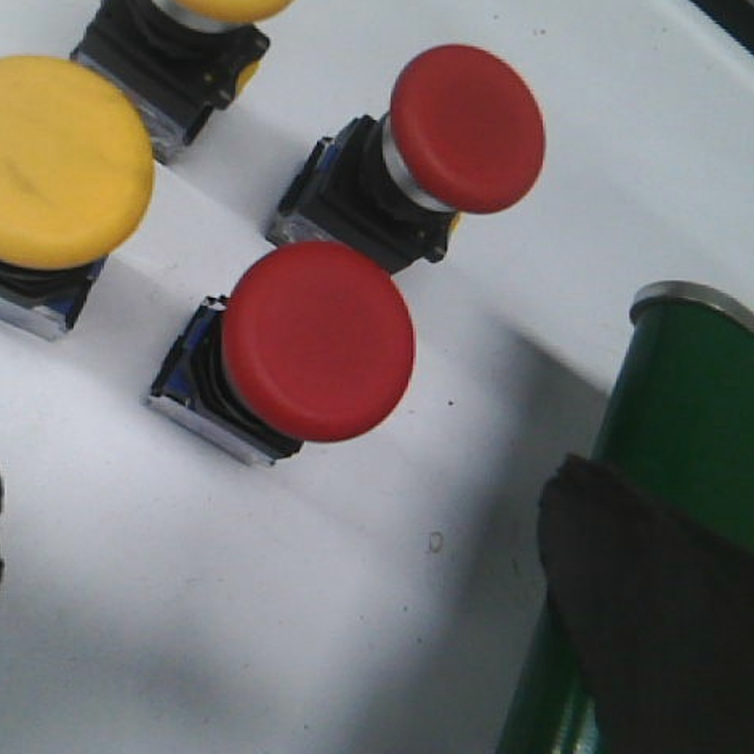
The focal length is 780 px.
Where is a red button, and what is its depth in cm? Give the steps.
Pixel: (316, 322)
Opposite edges: (318, 242), (318, 441)
Apparent size = 441 - 242 = 199 px
True size: about 3.8 cm
Distance from the camera = focal length * true size / apparent size = 780 * 3.8 / 199 = 14.9 cm
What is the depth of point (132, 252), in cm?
21.4
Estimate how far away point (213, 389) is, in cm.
17.2
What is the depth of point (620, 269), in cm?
27.9
